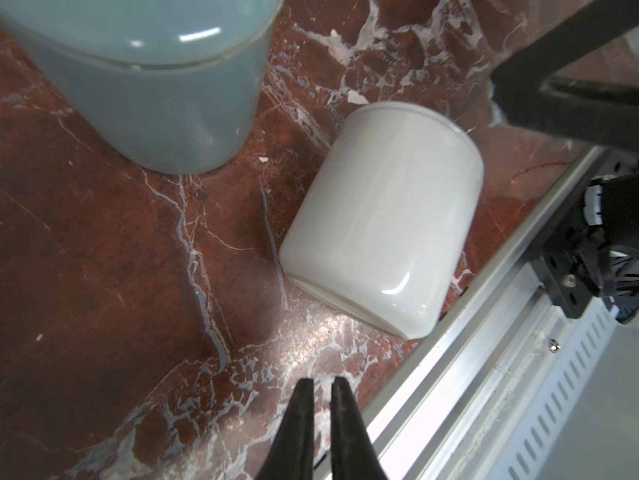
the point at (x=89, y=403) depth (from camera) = 11.8 cm
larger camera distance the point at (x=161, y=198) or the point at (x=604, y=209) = the point at (x=604, y=209)
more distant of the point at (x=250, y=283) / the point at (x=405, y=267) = the point at (x=250, y=283)
